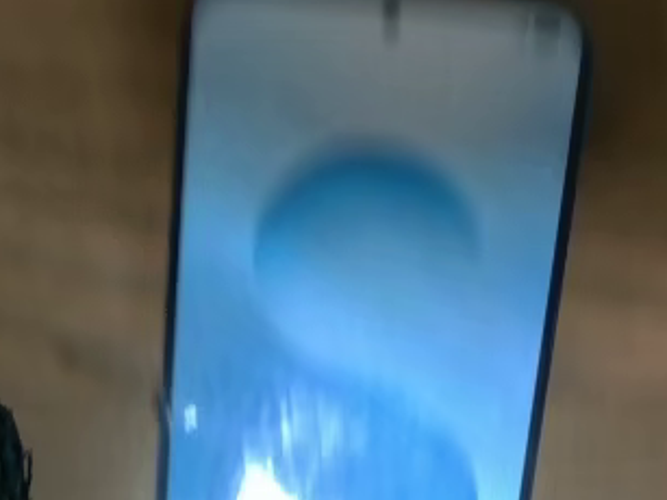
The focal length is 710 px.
the spot at x=142, y=244 range from camera: 0.14 m
depth reading for the spot at x=29, y=92: 0.14 m
the spot at x=539, y=394 depth estimate: 0.14 m
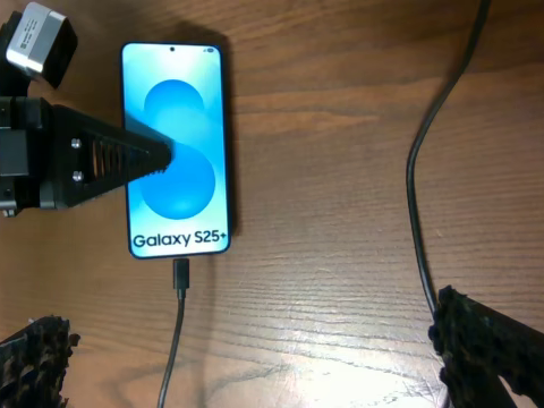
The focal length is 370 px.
the spot at x=144, y=219 range from camera: 0.26 m
depth reading for the spot at x=90, y=360: 0.35 m
the spot at x=540, y=309 depth estimate: 0.24 m
